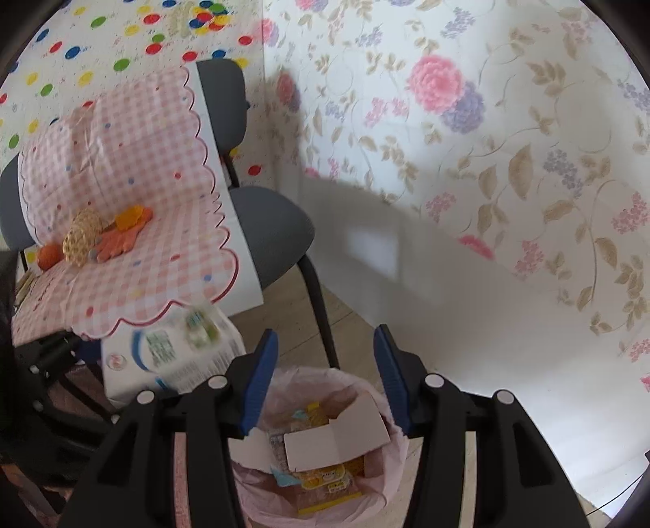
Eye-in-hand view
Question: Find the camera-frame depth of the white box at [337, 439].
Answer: Estimated at 13.4 in.

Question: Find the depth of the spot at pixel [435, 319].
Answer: Estimated at 21.3 in.

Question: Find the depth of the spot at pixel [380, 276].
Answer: Estimated at 25.4 in.

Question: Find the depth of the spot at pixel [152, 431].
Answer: Estimated at 1.9 in.

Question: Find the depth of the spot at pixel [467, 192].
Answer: Estimated at 14.0 in.

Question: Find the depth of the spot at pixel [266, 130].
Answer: Estimated at 30.6 in.

